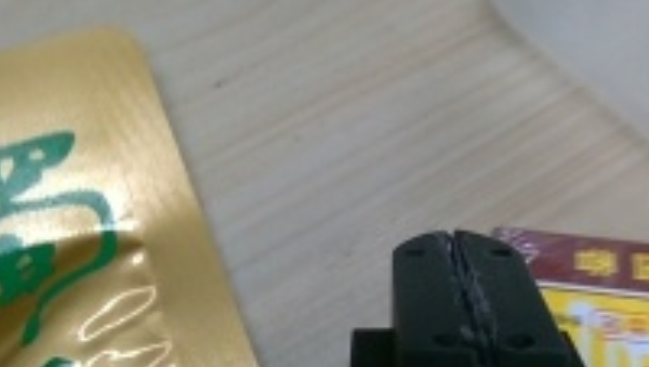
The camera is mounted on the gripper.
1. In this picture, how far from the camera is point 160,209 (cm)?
Point 160,209 sits about 16.2 centimetres away.
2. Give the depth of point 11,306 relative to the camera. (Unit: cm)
14.8 centimetres.
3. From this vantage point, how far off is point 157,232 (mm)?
About 159 millimetres.
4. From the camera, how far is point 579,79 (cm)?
Roughly 17.3 centimetres from the viewpoint.
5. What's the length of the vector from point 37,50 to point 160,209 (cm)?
Estimated: 5.6 centimetres.
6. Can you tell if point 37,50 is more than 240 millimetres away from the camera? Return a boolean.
false
